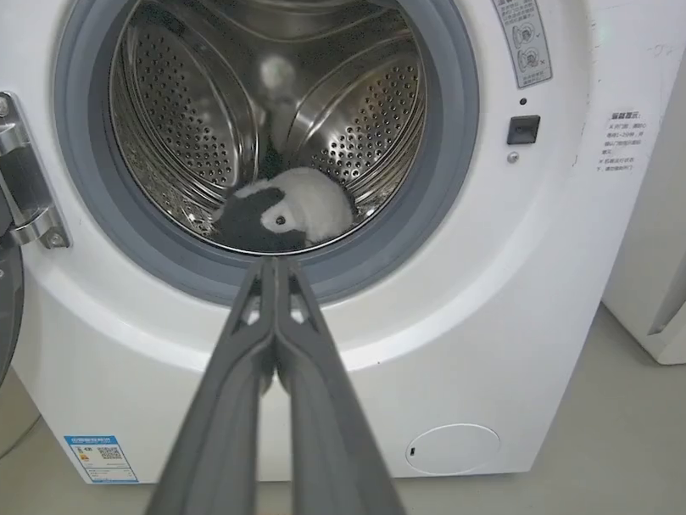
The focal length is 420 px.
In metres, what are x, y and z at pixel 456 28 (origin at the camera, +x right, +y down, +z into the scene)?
(0.080, -0.163, 0.299)

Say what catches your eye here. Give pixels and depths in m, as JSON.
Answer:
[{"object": "plush toy", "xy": [292, 215], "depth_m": 0.462}]

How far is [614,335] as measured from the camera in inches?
33.16

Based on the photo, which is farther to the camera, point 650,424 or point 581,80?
point 650,424

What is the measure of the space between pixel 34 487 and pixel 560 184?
2.589ft

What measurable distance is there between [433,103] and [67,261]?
364mm

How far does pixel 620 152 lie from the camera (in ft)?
1.123

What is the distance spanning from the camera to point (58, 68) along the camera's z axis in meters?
0.281

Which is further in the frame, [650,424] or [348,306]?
[650,424]

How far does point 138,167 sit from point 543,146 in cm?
37.0

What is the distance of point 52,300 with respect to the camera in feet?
1.212

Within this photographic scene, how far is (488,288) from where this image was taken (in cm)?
40.9

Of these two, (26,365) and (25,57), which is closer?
(25,57)

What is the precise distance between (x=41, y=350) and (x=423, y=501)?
0.511 metres

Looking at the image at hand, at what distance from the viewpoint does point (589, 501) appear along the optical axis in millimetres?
578

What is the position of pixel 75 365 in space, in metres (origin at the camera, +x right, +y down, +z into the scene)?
(-0.291, 0.119, 0.417)

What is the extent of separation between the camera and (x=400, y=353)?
43.9cm

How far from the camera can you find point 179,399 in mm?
456
